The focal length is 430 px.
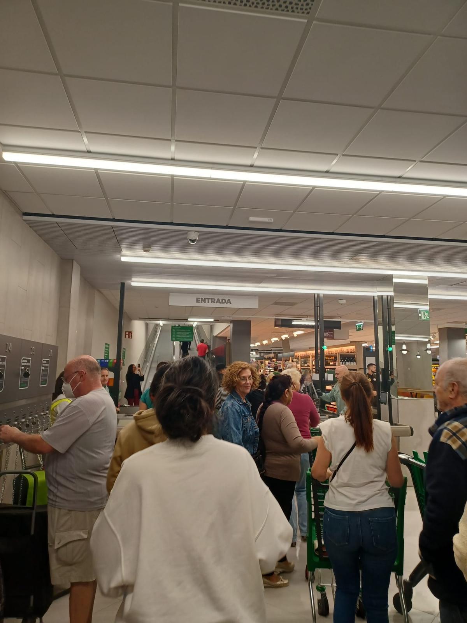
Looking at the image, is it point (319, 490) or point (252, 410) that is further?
point (252, 410)

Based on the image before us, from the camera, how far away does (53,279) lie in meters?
6.88

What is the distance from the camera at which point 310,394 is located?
8.93 meters

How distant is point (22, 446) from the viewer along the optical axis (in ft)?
7.84

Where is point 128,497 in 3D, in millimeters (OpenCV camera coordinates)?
(-288, 511, 1182)

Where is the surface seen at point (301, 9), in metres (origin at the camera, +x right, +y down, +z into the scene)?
(0.37, -1.64, 2.34)

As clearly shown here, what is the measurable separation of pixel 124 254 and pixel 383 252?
166 inches

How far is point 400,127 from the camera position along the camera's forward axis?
3.44m

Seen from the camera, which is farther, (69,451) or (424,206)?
(424,206)

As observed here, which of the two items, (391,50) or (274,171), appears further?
(274,171)

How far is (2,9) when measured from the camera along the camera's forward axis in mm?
2373

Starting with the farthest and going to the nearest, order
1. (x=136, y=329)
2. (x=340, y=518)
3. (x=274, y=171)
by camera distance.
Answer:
(x=136, y=329), (x=274, y=171), (x=340, y=518)

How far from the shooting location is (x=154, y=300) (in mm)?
11539

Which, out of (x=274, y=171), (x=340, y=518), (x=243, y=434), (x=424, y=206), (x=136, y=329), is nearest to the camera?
(x=340, y=518)

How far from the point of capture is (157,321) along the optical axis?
16.4m

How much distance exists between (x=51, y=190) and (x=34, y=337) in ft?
7.48

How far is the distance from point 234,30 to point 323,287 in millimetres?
7541

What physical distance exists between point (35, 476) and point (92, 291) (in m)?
7.90

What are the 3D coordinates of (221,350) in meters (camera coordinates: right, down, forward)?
(-0.45, 1.45, 16.16)

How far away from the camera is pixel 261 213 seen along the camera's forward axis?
5.23 metres

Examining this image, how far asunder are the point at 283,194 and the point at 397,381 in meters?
4.64

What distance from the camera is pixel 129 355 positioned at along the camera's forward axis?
1691 cm

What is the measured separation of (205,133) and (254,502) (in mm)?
3095
